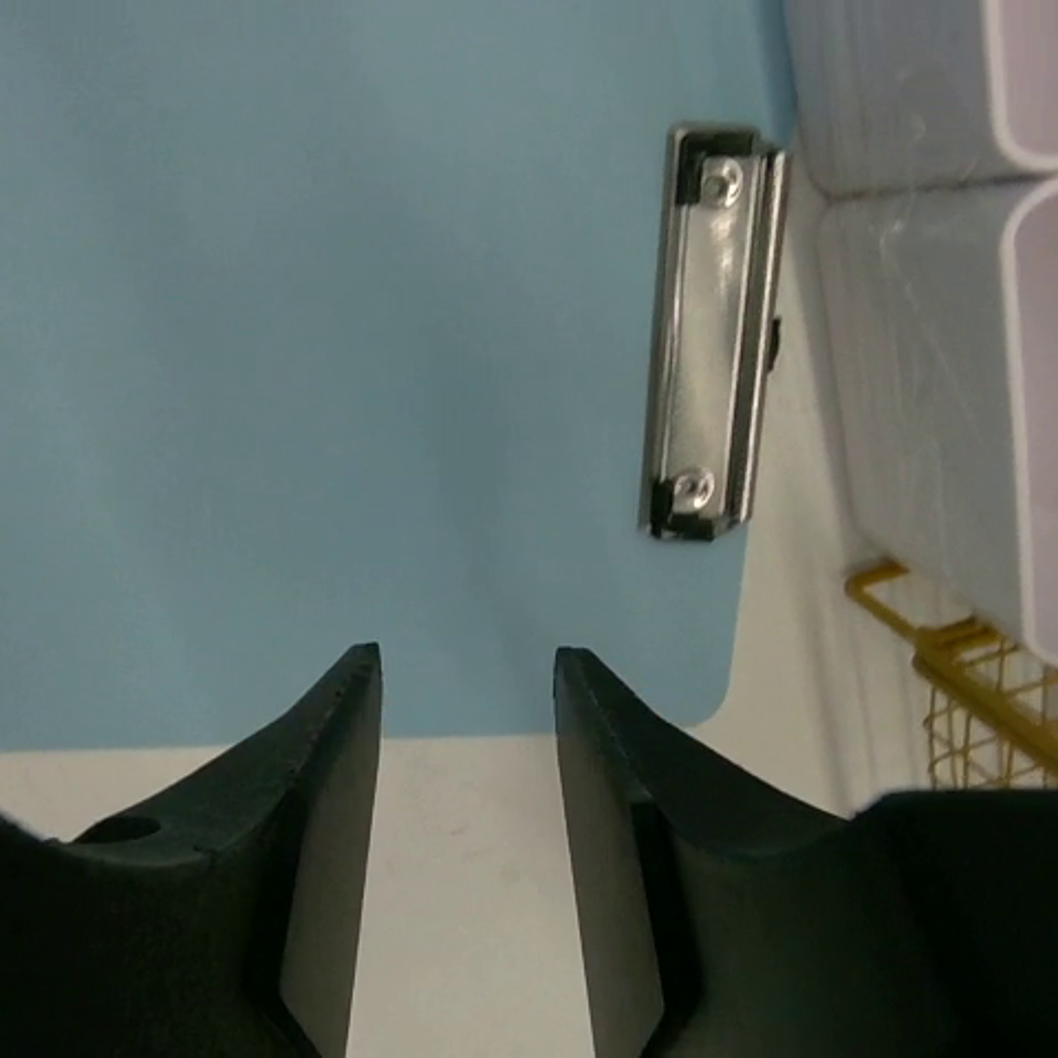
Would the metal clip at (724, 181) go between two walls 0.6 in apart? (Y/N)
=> N
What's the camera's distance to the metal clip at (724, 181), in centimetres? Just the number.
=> 20.1
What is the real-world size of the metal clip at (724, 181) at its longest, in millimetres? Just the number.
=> 99
